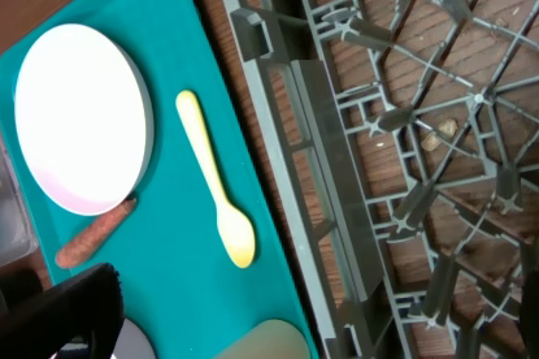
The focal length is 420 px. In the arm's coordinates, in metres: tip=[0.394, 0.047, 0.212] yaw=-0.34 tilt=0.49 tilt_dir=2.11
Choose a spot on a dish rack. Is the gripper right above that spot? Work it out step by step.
Dish rack: at (481, 185)
Spot straight below the gripper: (438, 150)
Offset right in the image ≈ 0.029 m
Offset up in the image ≈ -0.022 m
Image right, in the arm's axes = (cos(yaw), sin(yaw)) = (cos(-0.34), sin(-0.34)) = (0.943, -0.333)
Image up, in the arm's axes = (-sin(yaw), cos(yaw)) = (0.333, 0.943)
Move = offset right · image right + offset up · image up = 0.029 · (0.943, -0.333) + (-0.022) · (0.333, 0.943) = (0.020, -0.030) m
New position = tip + move = (0.394, 0.047) + (0.020, -0.030) = (0.414, 0.017) m
Length of the move = √(0.020² + (-0.030)²) = 0.036 m
Lined up (within 0.02 m)? 0.036 ≥ 0.02, so no
